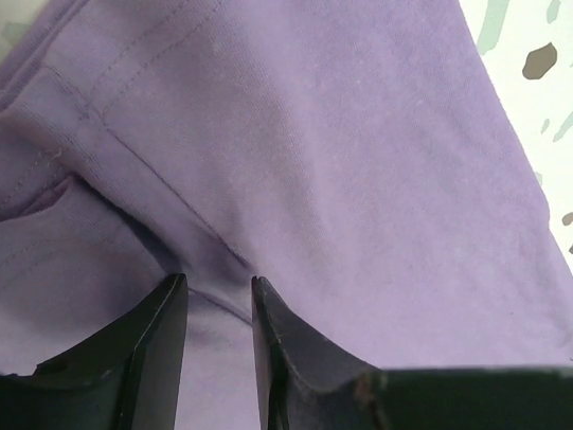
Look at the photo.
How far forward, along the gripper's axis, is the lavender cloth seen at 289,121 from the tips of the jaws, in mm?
around 32 mm
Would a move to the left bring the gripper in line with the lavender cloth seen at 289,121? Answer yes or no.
no
